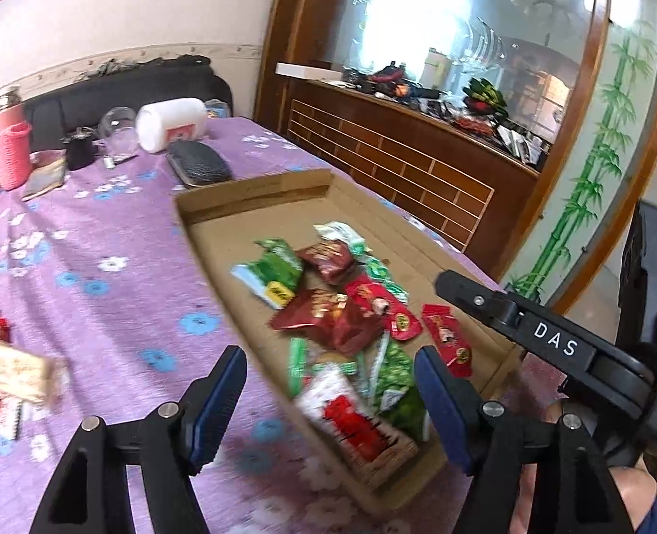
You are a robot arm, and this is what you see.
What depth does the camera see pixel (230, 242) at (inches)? 10.6
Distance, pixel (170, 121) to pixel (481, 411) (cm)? 50.8
